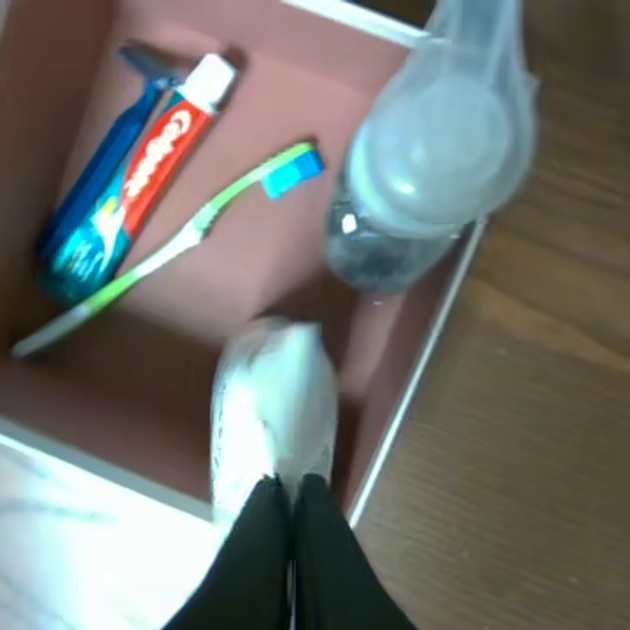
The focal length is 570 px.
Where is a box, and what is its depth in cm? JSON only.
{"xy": [102, 408], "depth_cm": 27.9}
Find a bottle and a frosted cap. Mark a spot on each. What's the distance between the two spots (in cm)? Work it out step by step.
Bottle: at (443, 140), depth ~ 11.5 cm
Frosted cap: at (210, 79), depth ~ 26.5 cm
Offset across the image ~ 10.1 cm
Depth offset = 26.5 - 11.5 = 15.0 cm
Total distance = sqrt(offset across the image**2 + depth offset**2) = sqrt(10.1**2 + 15.0**2) = 18.1 cm
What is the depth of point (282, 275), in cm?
29.0
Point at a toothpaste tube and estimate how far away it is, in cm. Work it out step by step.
Position in the image: (81, 268)
Opposite edges: (58, 297), (231, 68)
Apparent size = sqrt((231 - 58)**2 + (297 - 68)**2) = 287 px
Physical size ~ 14.4 cm
Distance = focal length * physical size / apparent size = 570 * 14.4 / 287 = 28.6 cm
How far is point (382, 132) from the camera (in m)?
0.122
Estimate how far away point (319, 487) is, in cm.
8.6
